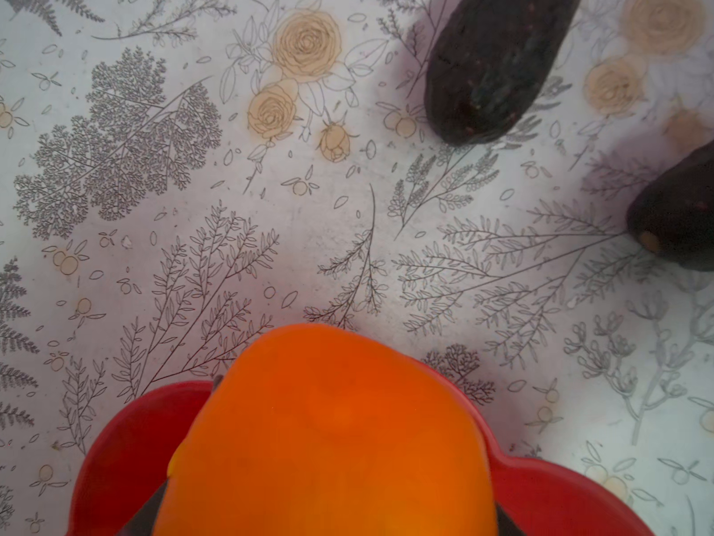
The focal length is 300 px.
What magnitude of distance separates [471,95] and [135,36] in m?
0.189

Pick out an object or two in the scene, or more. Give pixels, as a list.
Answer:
- orange pear [324, 441]

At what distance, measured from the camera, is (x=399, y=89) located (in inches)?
6.45

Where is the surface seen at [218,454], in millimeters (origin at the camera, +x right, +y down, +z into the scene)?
(-29, 37, 60)

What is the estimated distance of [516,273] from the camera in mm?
157

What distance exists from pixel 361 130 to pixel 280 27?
2.85 inches

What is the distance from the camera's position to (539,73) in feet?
0.400

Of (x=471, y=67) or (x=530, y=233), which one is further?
(x=530, y=233)

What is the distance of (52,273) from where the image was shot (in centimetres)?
15.3

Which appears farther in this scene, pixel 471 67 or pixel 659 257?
pixel 659 257

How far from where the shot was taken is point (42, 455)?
145 mm

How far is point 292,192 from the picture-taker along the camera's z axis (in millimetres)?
159

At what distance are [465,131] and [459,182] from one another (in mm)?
33

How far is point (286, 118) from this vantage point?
0.162 m

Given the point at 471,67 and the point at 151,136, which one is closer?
the point at 471,67

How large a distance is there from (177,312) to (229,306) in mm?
29

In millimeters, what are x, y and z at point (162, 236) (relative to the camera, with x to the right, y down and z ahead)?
(-108, -16, 156)

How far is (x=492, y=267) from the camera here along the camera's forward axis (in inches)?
6.19
